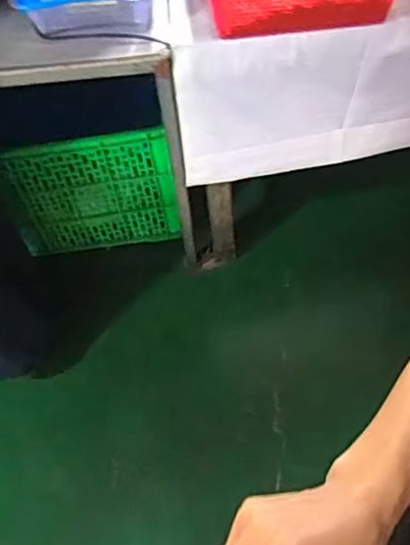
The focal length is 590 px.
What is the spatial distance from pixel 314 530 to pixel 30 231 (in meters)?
1.381

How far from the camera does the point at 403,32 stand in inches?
41.73

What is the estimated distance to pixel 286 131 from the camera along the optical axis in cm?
126.1

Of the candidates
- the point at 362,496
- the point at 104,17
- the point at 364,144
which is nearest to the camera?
the point at 362,496

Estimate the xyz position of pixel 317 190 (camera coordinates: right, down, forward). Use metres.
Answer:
(0.291, -0.213, 1.498)

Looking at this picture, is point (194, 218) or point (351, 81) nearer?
point (351, 81)

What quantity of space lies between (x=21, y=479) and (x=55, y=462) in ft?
0.242

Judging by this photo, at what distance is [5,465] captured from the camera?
1355mm

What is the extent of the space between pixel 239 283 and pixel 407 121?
2.169 feet

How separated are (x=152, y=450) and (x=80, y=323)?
0.375 meters

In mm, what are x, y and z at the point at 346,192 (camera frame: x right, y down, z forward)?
(373, -212, 1528)

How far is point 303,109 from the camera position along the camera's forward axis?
120.9 cm

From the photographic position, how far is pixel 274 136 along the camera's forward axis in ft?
4.146

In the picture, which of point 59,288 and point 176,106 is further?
point 59,288

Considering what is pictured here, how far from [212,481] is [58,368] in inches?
18.79

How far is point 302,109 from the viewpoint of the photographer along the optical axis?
3.964ft

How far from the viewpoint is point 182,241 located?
5.287 feet

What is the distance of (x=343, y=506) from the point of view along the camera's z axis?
0.349 metres

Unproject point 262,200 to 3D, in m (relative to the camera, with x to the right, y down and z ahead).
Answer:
(0.149, -0.187, 1.508)

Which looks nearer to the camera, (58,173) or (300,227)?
(58,173)

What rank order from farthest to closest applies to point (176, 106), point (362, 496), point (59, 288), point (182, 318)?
1. point (182, 318)
2. point (59, 288)
3. point (176, 106)
4. point (362, 496)

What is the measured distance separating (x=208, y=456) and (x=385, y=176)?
2.669ft

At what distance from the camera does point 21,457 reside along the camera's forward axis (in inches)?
53.27
